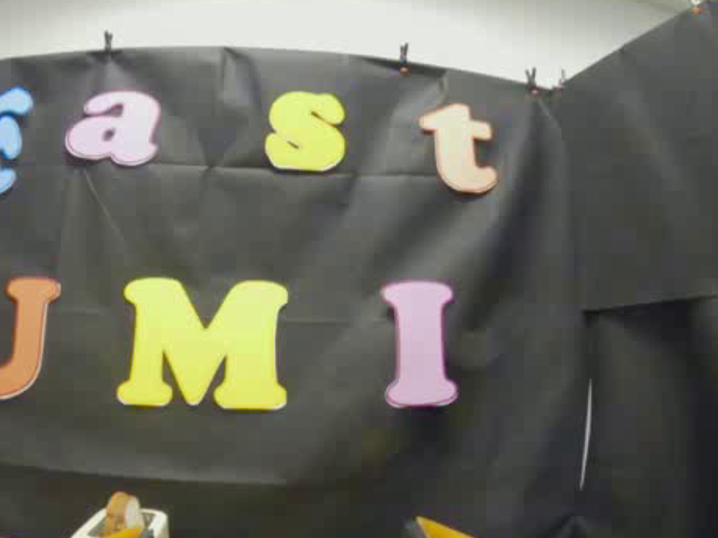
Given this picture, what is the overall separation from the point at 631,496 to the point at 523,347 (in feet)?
1.568

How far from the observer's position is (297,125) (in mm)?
1264

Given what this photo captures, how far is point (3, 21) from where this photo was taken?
1293 millimetres

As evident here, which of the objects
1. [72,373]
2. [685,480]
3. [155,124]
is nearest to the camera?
[685,480]

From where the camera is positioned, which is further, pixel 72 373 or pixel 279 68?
pixel 279 68

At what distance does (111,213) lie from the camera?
1.096 meters

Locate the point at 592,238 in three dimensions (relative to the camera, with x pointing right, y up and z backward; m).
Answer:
(0.596, 0.105, -1.216)

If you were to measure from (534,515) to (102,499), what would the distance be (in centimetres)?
98.1

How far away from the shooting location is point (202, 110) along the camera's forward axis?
1.227 meters

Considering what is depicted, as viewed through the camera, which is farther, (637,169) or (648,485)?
(637,169)

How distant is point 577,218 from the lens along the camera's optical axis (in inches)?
50.25

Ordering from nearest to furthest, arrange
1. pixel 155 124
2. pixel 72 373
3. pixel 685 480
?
pixel 685 480, pixel 72 373, pixel 155 124

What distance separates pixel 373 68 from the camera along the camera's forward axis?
1.373 metres

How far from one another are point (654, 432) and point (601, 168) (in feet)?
2.446

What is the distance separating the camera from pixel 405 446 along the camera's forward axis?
1.027 m

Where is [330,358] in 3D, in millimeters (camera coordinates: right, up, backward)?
(-57, -216, -1066)

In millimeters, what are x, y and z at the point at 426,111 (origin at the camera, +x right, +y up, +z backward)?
(195, 495, -1345)

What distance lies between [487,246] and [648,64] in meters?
0.733

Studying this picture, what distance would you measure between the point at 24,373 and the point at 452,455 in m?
0.981

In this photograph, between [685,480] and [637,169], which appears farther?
[637,169]

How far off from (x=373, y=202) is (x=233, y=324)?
46.6cm

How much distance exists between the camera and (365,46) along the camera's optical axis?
143.0 centimetres

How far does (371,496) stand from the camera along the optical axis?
0.978 meters
